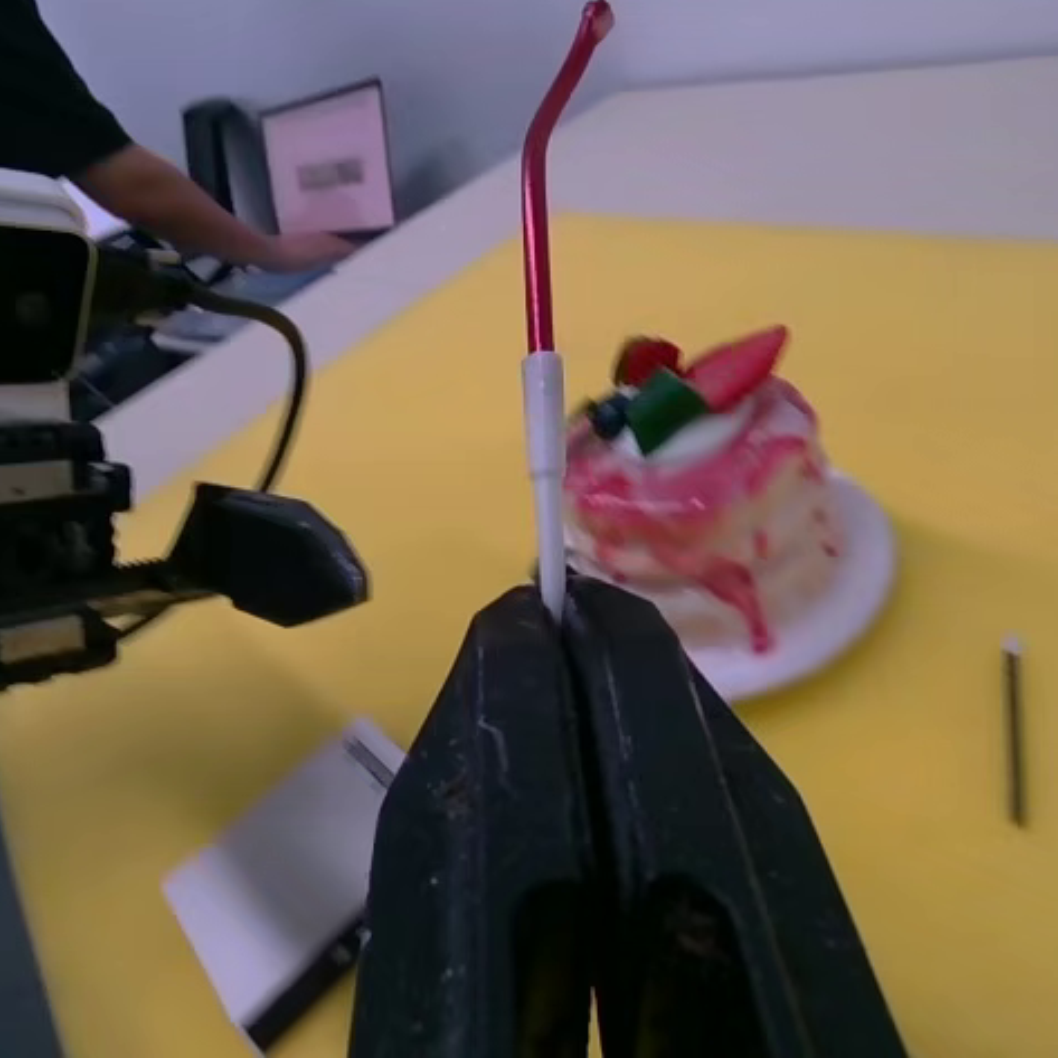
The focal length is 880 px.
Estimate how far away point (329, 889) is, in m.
0.253
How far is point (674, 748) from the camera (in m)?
0.066
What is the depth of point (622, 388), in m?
0.267
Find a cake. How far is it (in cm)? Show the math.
Position in the image: (696, 470)
Opposite edges: (690, 364), (714, 642)
Apparent span = sqrt((714 - 690)^2 + (642 - 364)^2) = 279 px
True span ≈ 8.4 cm
Depth = focal length * true span / apparent span = 880 * 8.4 / 279 = 26.5 cm
